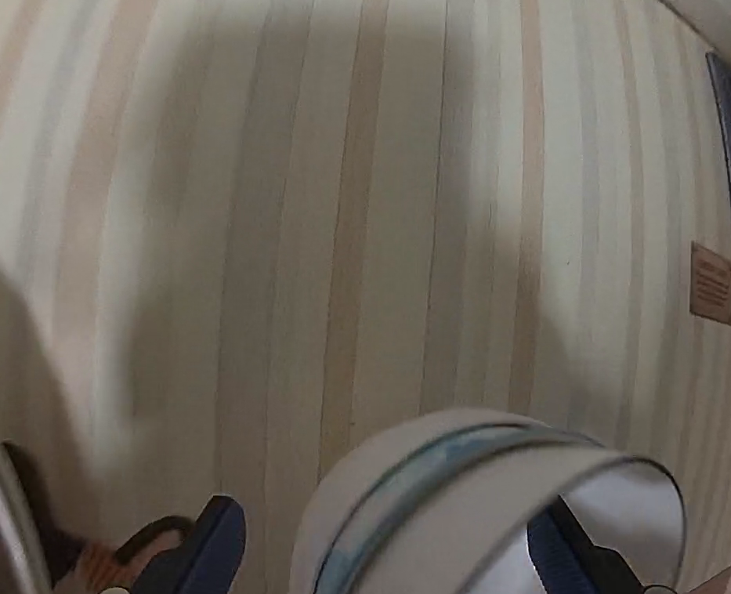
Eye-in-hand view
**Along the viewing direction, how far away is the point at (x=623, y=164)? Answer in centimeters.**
about 23.7 cm

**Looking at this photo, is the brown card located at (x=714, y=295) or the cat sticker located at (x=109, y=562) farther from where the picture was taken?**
the brown card

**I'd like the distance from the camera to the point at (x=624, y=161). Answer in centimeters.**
about 23.8 cm

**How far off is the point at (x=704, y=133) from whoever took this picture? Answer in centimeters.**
about 28.1 cm

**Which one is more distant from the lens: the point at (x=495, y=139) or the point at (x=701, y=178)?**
the point at (x=701, y=178)

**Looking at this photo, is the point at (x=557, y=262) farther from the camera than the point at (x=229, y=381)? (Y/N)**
Y

